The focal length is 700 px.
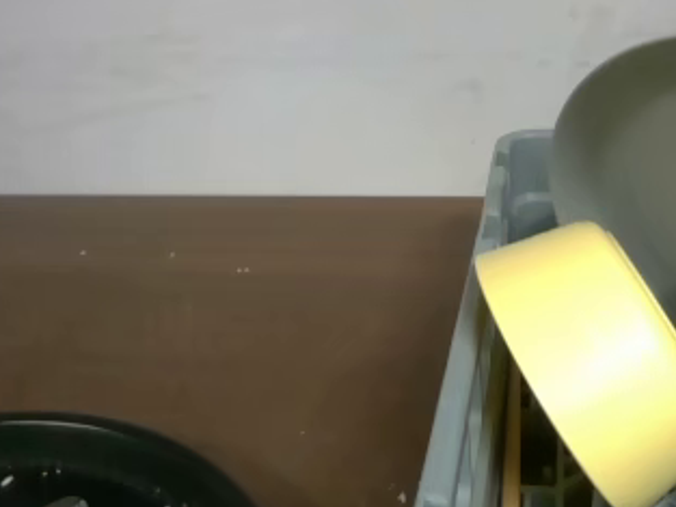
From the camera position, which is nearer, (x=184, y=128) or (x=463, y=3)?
(x=463, y=3)

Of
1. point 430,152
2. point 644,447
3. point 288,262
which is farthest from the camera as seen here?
point 430,152

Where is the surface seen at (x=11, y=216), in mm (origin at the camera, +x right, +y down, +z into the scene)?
(-303, -34, 702)

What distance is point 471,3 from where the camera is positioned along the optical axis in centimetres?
55.4

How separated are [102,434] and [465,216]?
0.346 metres

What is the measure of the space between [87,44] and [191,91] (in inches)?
3.91

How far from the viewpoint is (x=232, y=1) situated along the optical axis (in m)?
0.606

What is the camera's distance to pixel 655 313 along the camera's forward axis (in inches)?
9.36

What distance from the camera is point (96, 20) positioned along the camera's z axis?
64.6 centimetres

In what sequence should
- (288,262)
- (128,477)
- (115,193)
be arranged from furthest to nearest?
(115,193)
(288,262)
(128,477)

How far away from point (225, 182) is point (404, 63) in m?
0.208

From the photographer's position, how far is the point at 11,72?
692 millimetres

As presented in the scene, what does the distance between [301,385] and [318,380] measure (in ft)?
0.034

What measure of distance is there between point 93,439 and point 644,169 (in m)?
0.292

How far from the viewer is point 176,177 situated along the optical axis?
27.47 inches

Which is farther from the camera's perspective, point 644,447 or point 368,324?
point 368,324

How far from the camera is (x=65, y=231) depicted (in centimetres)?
65.7

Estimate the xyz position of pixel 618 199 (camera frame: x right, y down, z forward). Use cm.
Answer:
(13.4, -2.6, 32.2)

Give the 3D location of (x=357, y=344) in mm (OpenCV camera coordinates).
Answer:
(13, 57, 441)

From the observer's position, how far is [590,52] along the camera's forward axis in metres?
0.545

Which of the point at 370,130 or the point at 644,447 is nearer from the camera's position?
the point at 644,447

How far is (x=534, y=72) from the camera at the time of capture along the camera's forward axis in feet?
1.847

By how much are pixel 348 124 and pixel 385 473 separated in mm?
364
